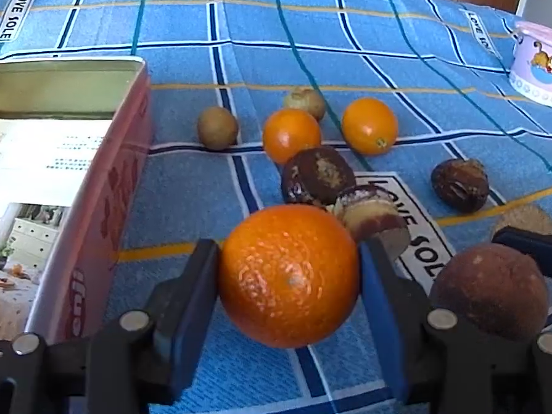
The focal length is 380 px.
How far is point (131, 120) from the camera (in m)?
0.177
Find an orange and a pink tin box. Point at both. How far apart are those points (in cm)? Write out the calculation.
Orange: pixel (287, 275), depth ≈ 10.1 cm
Pink tin box: pixel (105, 86), depth ≈ 21.6 cm
Offset across the image ≈ 13.8 cm
Depth offset = 21.6 − 10.1 = 11.5 cm
Total distance = √(offset across the image² + depth offset²) = √(13.8² + 11.5²) = 18.0 cm
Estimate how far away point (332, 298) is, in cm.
10.1
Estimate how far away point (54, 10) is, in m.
0.334
